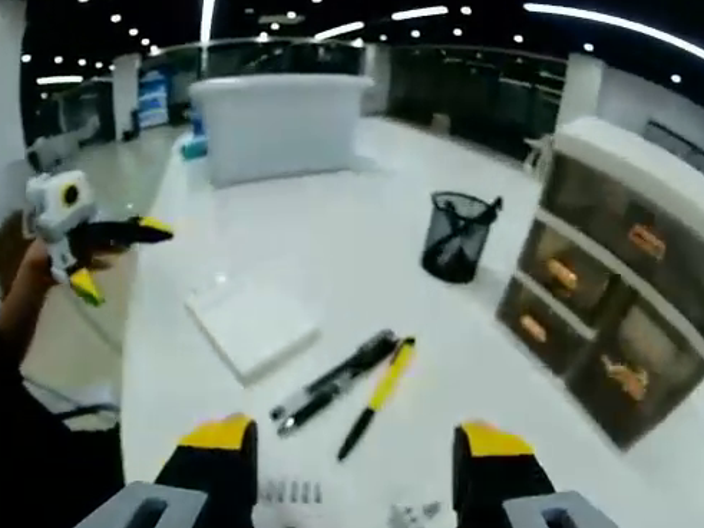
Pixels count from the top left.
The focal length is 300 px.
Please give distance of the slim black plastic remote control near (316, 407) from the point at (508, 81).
not in frame
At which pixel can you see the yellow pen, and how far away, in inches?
(380, 392), 9.3 inches
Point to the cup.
(458, 236)
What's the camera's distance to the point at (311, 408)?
8.6 inches
